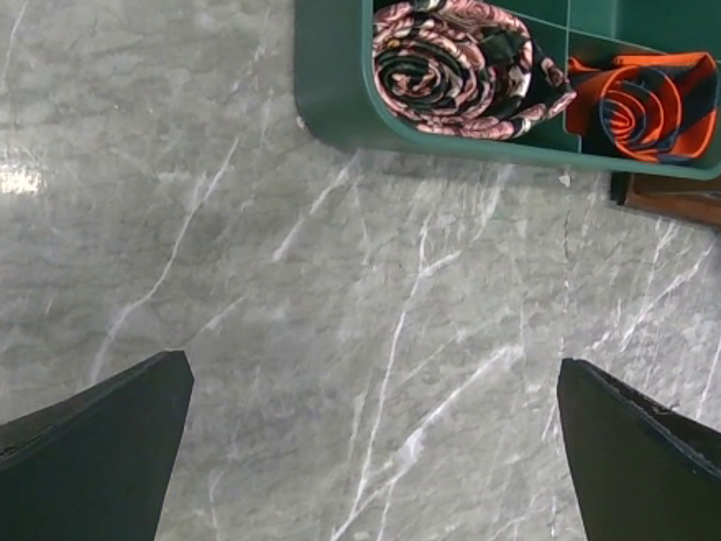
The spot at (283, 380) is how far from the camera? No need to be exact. 31 centimeters
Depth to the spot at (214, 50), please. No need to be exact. 29 centimeters
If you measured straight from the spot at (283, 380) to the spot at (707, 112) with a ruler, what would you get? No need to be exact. 27 centimeters
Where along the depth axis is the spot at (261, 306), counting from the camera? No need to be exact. 31 centimeters
